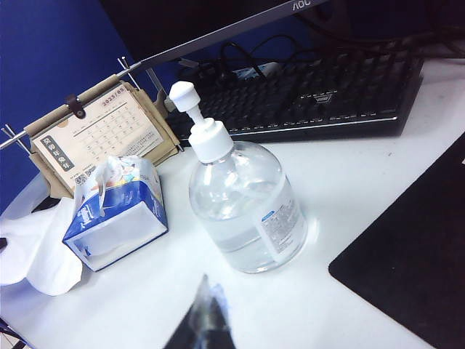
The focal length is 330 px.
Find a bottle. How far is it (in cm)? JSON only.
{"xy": [247, 211], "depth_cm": 24.8}
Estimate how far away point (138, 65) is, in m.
0.550
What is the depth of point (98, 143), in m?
0.522
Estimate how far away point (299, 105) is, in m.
0.421
